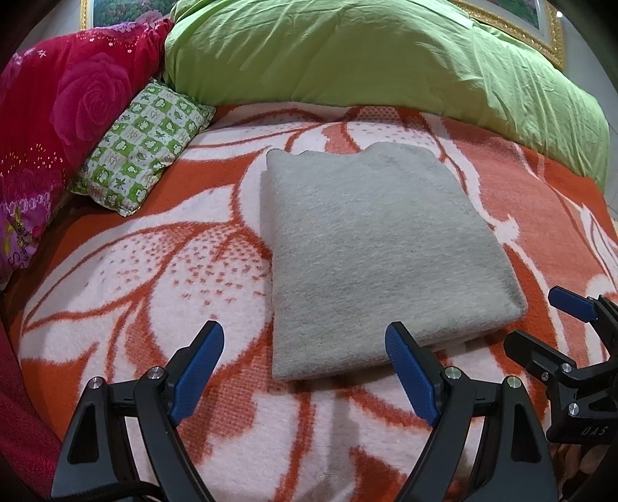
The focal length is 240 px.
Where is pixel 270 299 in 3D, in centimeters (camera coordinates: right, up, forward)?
(-3.1, -3.7, 21.3)

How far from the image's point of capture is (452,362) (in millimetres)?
159

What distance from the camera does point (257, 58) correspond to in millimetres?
365

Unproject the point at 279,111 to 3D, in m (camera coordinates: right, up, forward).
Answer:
(-0.059, 0.337, 0.461)

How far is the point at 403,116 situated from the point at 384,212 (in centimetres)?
37.3

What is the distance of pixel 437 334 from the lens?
14.2cm

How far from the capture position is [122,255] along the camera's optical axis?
0.855ft

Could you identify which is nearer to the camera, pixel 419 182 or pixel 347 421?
pixel 347 421

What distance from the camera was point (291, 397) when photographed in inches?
5.93

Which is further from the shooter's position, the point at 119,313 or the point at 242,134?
the point at 242,134

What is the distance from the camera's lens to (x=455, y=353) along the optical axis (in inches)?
6.47

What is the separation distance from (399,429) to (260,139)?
0.481 m

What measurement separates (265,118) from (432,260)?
48.4cm

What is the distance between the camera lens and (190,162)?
0.403 m

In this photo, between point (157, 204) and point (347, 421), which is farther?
point (157, 204)

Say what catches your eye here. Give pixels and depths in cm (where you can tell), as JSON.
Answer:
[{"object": "large green duvet", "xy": [367, 58]}, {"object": "red rose-patterned quilt", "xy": [50, 116]}, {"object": "small green checked pillow", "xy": [143, 143], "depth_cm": 35.2}, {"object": "grey knitted garment", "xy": [378, 255], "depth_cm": 17.7}]

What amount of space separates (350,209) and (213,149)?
35.9 centimetres

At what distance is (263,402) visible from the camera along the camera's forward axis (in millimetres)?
148
